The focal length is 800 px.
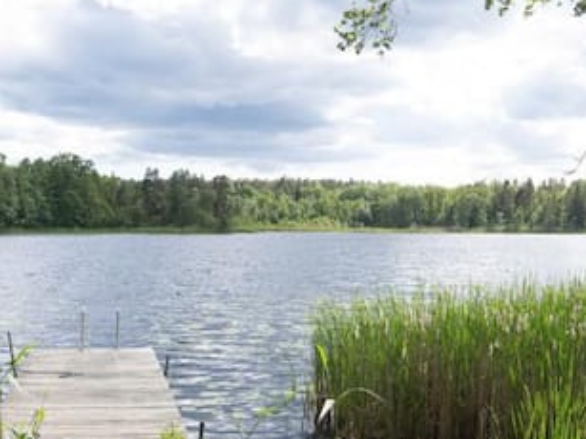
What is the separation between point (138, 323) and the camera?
2754 centimetres

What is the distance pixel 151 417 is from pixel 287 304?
23041mm

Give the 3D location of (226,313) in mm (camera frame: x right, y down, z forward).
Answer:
(-2583, 3543, 29983)

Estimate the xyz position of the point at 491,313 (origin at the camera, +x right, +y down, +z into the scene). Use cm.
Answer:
(272, 131, 1161)

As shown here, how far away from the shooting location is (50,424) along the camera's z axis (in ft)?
31.2

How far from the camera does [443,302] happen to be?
40.8 feet

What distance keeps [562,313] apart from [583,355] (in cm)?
94

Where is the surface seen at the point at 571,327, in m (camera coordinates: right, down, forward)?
(3.51, 1.37, 10.79)

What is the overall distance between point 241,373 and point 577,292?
8.32 metres

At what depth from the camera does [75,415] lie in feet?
32.9

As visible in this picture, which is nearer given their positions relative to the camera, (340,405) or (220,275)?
(340,405)

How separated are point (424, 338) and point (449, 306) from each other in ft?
3.69

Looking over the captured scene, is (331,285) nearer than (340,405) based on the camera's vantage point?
No

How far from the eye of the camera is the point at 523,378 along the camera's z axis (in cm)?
1023

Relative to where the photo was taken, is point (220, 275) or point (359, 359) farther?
point (220, 275)

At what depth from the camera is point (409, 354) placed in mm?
10918

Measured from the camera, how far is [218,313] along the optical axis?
30010 mm

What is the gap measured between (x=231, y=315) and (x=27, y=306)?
832cm

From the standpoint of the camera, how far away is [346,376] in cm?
1167

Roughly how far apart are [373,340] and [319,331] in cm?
212

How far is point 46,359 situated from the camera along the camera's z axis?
13.8 metres
